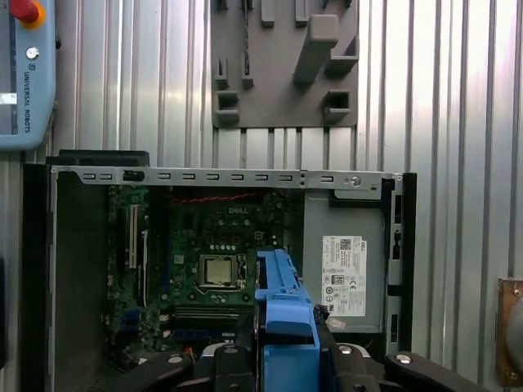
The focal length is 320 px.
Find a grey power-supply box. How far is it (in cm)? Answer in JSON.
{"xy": [343, 216], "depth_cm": 30.9}
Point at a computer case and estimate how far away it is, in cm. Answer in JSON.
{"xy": [37, 246], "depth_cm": 29.2}
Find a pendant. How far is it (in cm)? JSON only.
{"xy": [24, 82], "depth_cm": 42.0}
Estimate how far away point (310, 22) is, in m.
0.32
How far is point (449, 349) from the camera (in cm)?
47.2
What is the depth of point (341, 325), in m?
0.31
